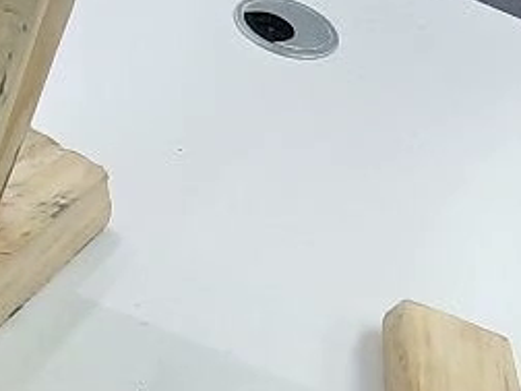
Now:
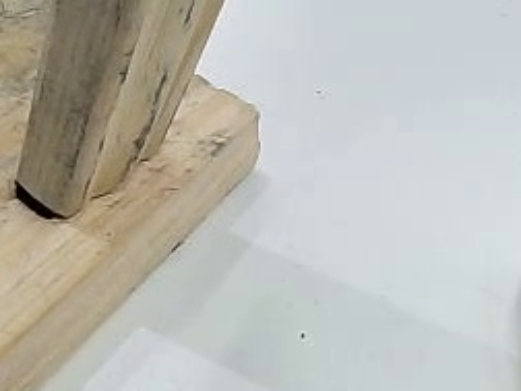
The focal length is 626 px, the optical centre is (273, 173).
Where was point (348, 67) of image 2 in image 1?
[210, 125]
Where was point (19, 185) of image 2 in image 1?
out of view
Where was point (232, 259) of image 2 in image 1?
[74, 321]
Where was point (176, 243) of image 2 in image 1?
[14, 307]
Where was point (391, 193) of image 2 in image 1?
[243, 248]
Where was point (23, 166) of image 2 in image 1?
out of view
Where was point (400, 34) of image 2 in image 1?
[263, 93]
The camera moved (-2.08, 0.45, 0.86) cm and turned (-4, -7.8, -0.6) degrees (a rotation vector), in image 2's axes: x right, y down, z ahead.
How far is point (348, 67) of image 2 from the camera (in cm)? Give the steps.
Match in image 1: (210, 125)
Lens distortion: small
With the camera's turn undone = (210, 125) rotated by (4, 7.8, 0.6) degrees = (296, 81)
Shift in x = 296 - 348 = -52 px
Pixels from centre = 296 - 273 = 23 px
Depth = (focal length * move right - pixels from centre * move ahead) / shift = (626 * (-2.08) - 23 * 0.86) / (-52) = (-1302.08 - 19.78) / (-52) = -1321.86 / (-52) = 25.4 cm
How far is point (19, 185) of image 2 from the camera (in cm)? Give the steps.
Match in image 1: out of view, so can't triangulate
Estimated depth ≈ 15.9 cm
